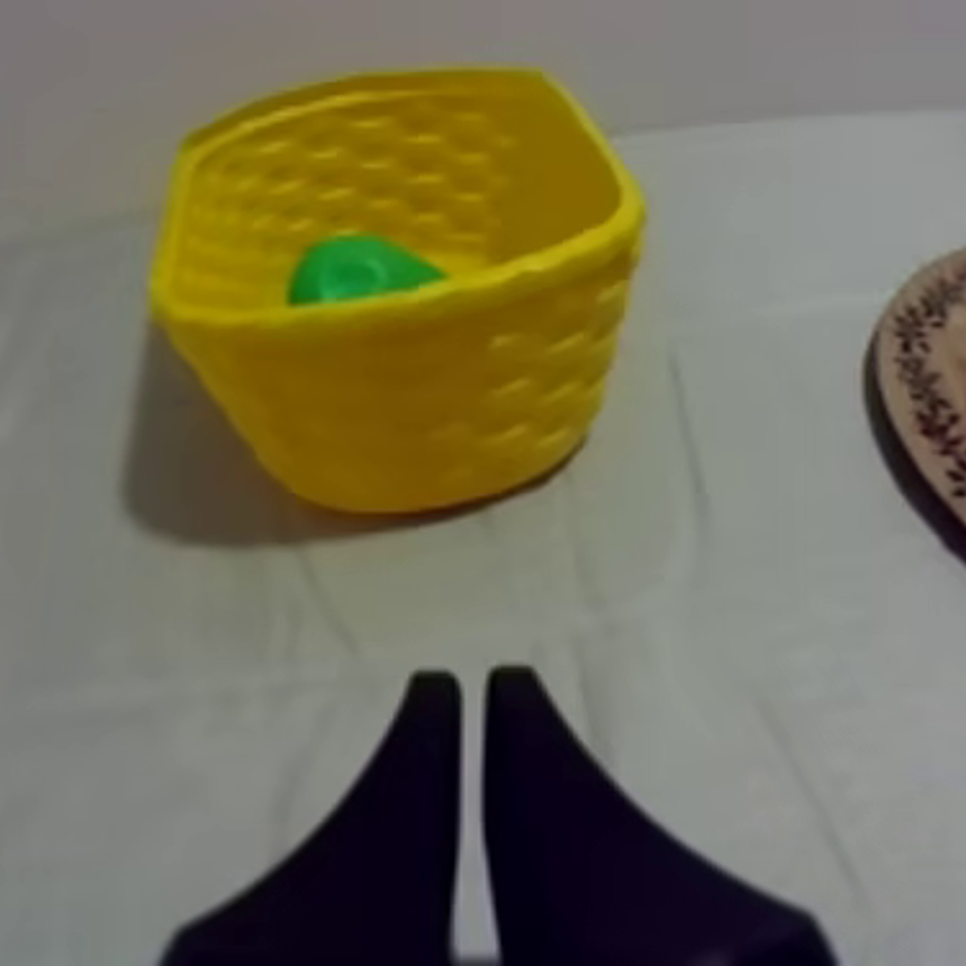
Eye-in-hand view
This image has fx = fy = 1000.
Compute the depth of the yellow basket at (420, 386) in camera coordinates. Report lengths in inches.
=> 14in
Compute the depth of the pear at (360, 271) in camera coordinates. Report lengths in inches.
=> 18in
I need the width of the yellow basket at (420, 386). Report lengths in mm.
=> 182mm
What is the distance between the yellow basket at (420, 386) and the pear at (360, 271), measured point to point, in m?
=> 0.12m
